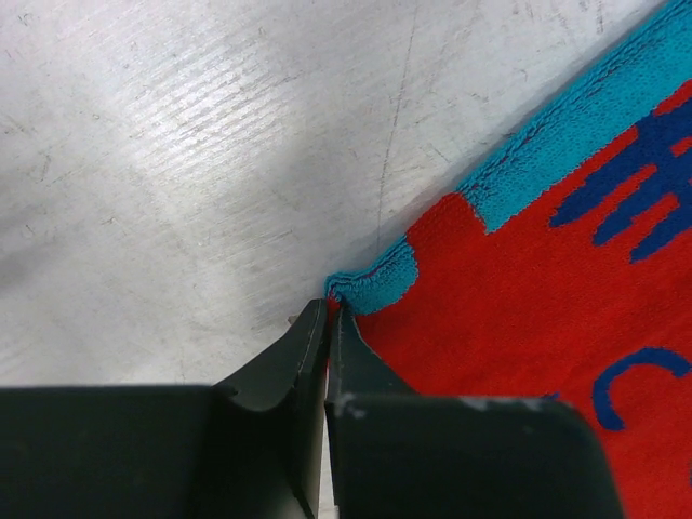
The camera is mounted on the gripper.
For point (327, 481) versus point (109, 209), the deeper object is point (109, 209).
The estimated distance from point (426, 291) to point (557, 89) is 7.4 centimetres.
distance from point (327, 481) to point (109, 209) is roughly 11.2 centimetres
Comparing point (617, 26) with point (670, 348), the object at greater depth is point (670, 348).
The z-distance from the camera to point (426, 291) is 14.6 centimetres.
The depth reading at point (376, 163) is 13.3 centimetres.
